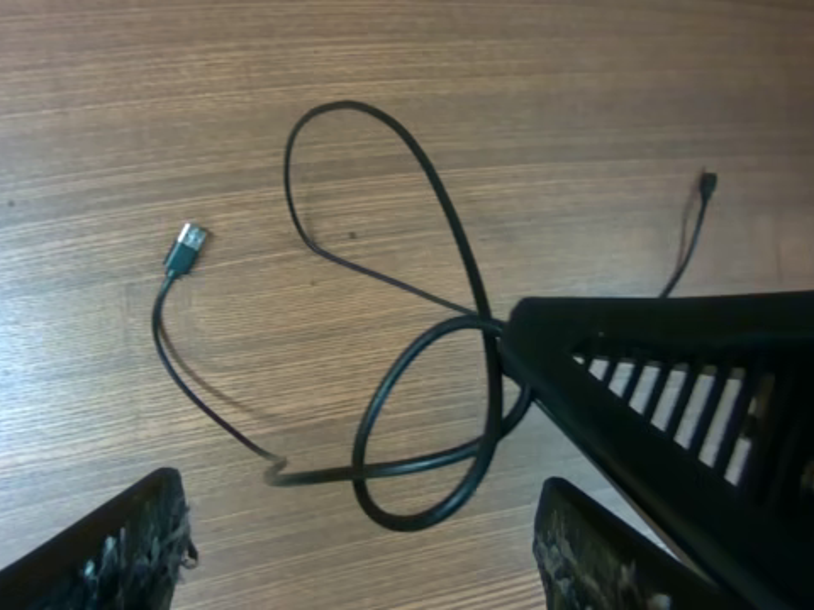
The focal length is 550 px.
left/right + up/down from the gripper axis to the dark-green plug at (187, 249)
10.9 cm to the left, then 4.3 cm down
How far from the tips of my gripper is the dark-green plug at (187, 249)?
26.9 cm
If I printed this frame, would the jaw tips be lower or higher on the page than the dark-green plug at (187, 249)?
lower
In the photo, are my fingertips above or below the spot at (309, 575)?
above
